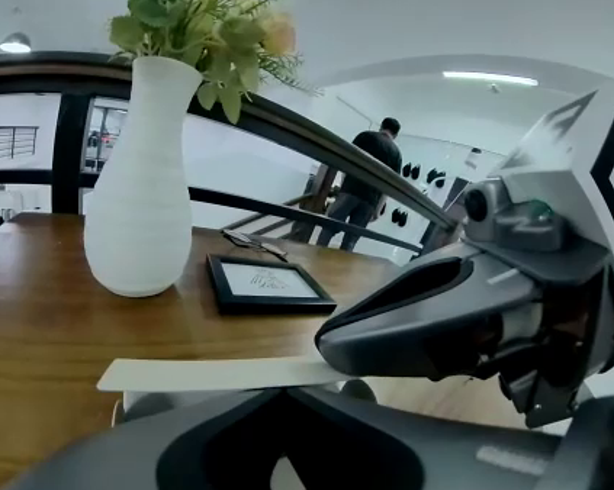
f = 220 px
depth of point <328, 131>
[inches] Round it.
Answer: About 22 inches
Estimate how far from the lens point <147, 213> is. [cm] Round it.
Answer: About 15 centimeters
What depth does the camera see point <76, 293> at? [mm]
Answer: About 130 millimeters
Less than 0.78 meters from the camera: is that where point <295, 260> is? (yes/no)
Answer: Yes
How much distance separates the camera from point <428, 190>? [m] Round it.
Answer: About 3.31 meters
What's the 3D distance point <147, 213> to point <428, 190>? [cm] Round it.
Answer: About 386 centimeters
